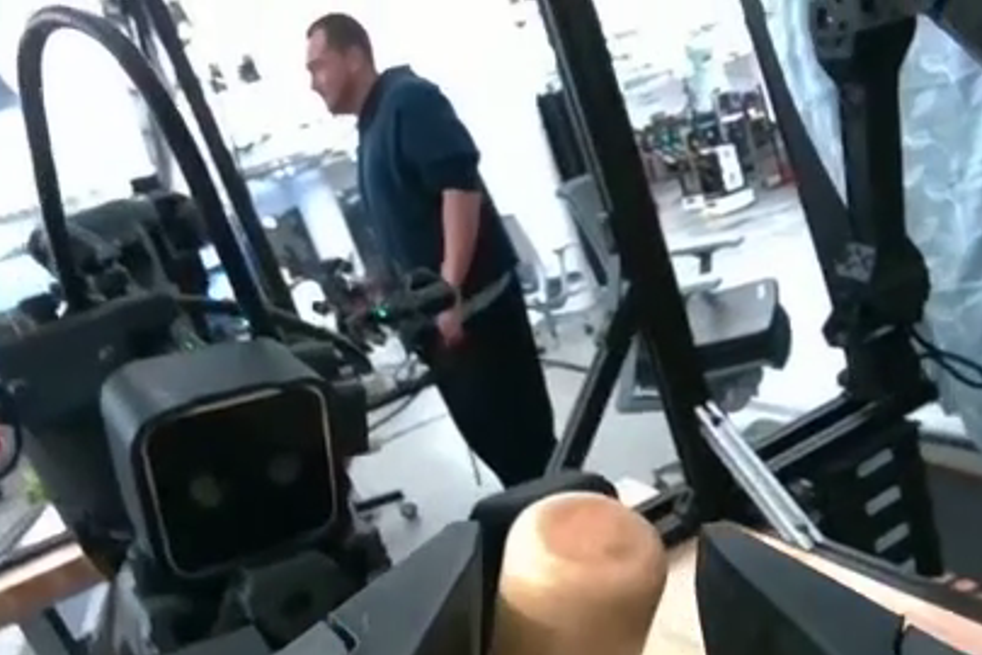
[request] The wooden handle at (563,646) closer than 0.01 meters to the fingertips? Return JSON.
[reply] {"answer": false}
